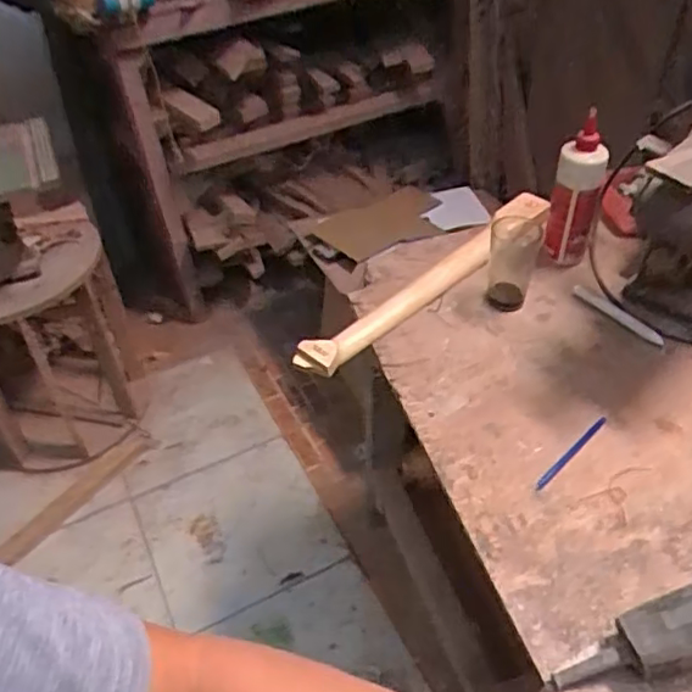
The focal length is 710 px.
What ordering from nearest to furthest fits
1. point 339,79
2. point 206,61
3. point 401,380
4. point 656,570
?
1. point 656,570
2. point 401,380
3. point 206,61
4. point 339,79

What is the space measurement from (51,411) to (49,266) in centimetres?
37.2

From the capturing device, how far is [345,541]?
156.7 centimetres

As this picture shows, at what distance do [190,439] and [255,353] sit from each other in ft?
1.072

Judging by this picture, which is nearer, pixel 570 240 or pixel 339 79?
pixel 570 240

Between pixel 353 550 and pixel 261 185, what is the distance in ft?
3.388

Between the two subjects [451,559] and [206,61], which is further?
[206,61]

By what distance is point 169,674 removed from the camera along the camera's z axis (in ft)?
1.042

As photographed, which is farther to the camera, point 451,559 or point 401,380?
point 451,559

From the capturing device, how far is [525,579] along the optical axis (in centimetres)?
72.7

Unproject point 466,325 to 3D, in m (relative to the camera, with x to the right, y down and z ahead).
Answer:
(0.174, -0.029, 1.026)

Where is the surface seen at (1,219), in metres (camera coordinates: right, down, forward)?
(-0.679, -0.249, 1.396)

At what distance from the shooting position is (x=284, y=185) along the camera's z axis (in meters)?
2.040

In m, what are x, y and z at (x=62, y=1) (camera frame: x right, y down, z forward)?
(-0.591, -0.718, 1.475)

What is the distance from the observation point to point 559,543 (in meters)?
0.758

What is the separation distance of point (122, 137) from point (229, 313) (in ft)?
1.927

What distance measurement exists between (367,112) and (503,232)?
1.085 m

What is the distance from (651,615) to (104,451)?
1.454 m

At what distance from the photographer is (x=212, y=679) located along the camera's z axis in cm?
32.0

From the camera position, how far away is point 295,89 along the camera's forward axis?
1.889 metres

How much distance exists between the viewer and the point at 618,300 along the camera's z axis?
105.2 centimetres

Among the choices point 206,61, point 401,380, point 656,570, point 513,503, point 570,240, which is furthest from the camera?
point 206,61

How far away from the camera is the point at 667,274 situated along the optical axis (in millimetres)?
972
